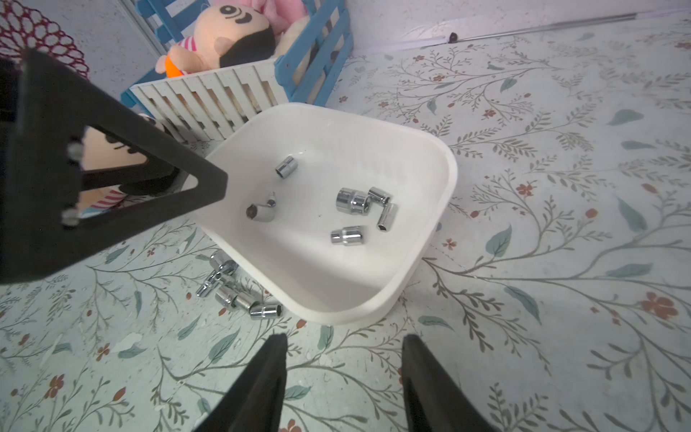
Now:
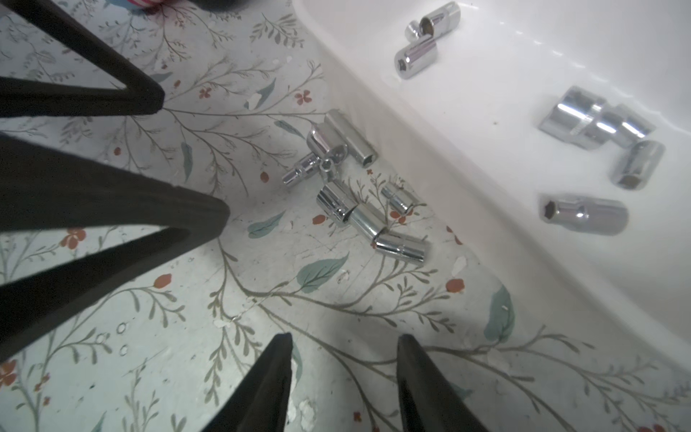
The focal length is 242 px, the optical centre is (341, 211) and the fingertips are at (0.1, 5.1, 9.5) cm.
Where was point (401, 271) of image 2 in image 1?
[271, 326]
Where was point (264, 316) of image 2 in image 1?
[187, 391]
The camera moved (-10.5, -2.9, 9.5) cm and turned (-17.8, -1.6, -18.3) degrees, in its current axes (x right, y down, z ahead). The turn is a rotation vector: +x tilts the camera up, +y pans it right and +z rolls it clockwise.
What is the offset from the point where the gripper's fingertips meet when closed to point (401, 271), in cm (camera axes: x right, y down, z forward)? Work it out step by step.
Same point in image 1: (271, 326)
Lens distortion: small
Corrected for the turn = (271, 326) rotated by (17.8, 1.6, 18.3) degrees = (265, 220)
Parallax in x = 265 - 401 = -136 px
Pixels from centre = 265 - 341 = -76 px
Depth = (focal length * move right - pixels from centre * move ahead) / parallax = (242 * (-10.5) - (-76) * 9.5) / (-136) = (-2541 - (-722)) / (-136) = -1819 / (-136) = 13.4 cm
Right of the camera: about 3.3 cm
Down from the camera: about 3.1 cm
Offset = (right, down, depth) - fingertips = (3.3, 3.1, 13.4) - (0.1, 5.1, 9.5) = (3.2, -2.0, 3.9) cm
Would the fingertips close on that exact spot? no
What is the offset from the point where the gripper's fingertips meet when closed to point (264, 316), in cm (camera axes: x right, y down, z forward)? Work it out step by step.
Same point in image 1: (187, 391)
Lens distortion: small
Corrected for the turn = (187, 391) rotated by (17.8, 1.6, 18.3) degrees = (184, 248)
Parallax in x = 184 - 264 = -80 px
Pixels from centre = 184 - 341 = -157 px
Depth = (focal length * move right - pixels from centre * move ahead) / parallax = (242 * (-10.5) - (-157) * 9.5) / (-80) = (-2541 - (-1491.5)) / (-80) = -1049.5 / (-80) = 13.1 cm
Right of the camera: about -4.2 cm
Down from the camera: about 5.3 cm
Offset = (right, down, depth) - fingertips = (-4.2, 5.3, 13.1) - (0.1, 5.1, 9.5) = (-4.3, 0.2, 3.6) cm
Would the fingertips close on that exact spot? no
